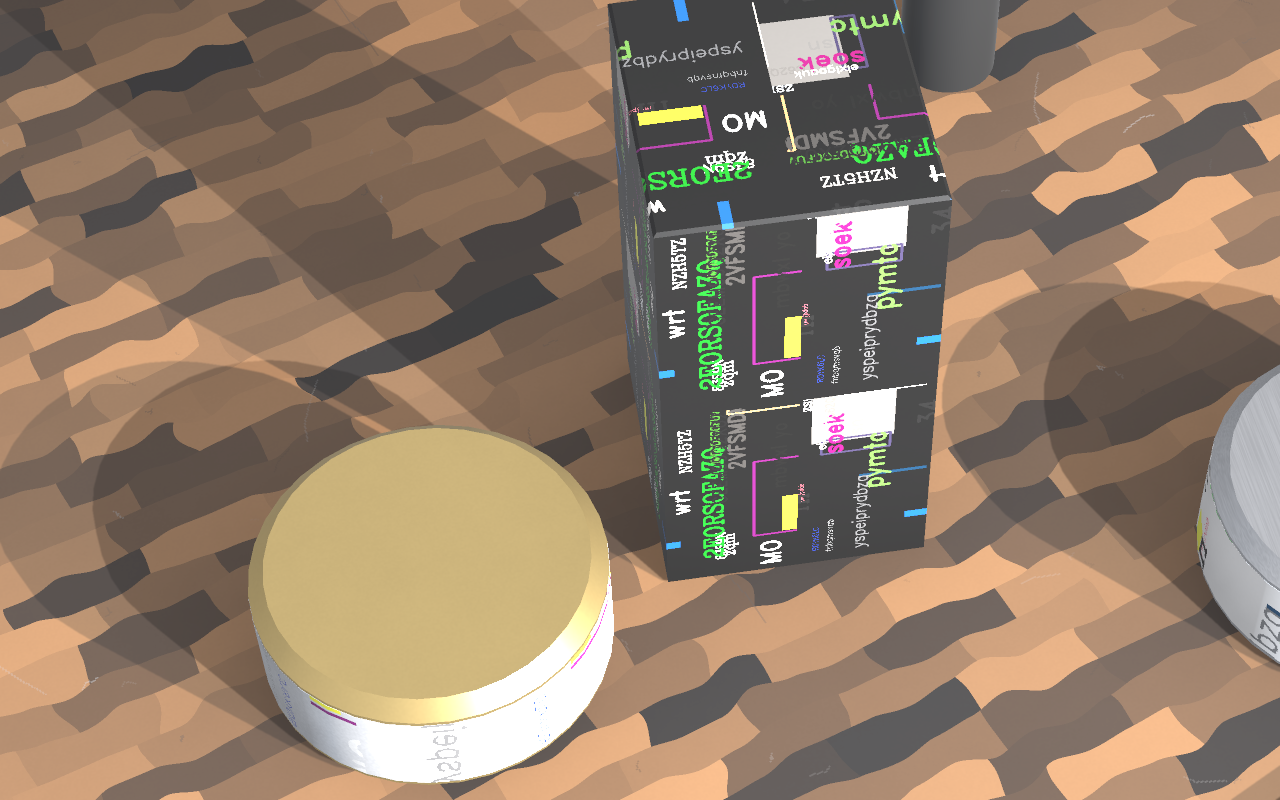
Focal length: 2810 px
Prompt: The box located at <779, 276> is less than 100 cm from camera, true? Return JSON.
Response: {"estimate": true}

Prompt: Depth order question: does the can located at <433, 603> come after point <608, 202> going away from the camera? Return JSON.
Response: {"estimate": false}

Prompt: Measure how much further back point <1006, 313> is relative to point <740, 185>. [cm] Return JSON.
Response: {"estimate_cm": 14.4}

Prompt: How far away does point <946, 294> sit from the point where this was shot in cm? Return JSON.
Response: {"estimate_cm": 74.8}

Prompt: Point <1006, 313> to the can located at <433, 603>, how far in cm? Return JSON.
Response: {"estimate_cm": 18.6}

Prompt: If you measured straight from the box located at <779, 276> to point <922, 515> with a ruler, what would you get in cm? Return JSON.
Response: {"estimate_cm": 10.3}

